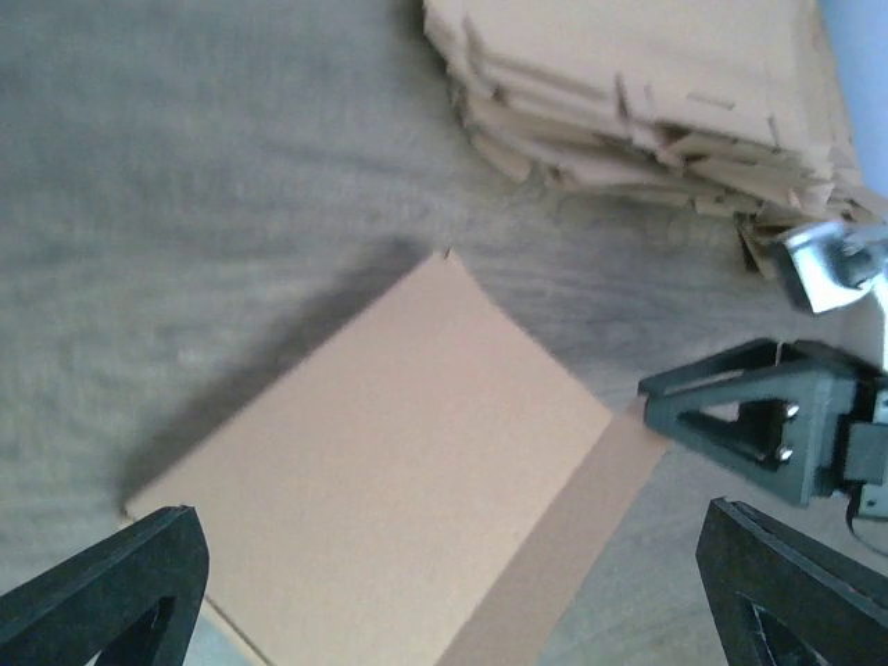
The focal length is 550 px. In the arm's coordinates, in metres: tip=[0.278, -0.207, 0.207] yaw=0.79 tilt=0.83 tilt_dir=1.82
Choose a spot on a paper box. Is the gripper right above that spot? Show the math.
Paper box: pixel (408, 507)
Spot straight below the gripper: (275, 504)
Gap right in the picture ≈ 0.057 m
Gap up in the picture ≈ -0.003 m
Picture right, in the arm's axes = (cos(yaw), sin(yaw)) = (cos(0.79), sin(0.79)) = (0.704, 0.710)
Picture up, in the arm's axes = (-sin(yaw), cos(yaw)) = (-0.710, 0.704)
Move = gap right × picture right + gap up × picture up = 0.057 × (0.704, 0.710) + (-0.003) × (-0.710, 0.704) = (0.042, 0.038) m
New position = tip + move = (0.278, -0.207) + (0.042, 0.038) = (0.320, -0.169) m
Distance to move = √(0.042² + 0.038²) = 0.057 m
Lined up (within 0.02 m)? 0.057 ≥ 0.02, so no
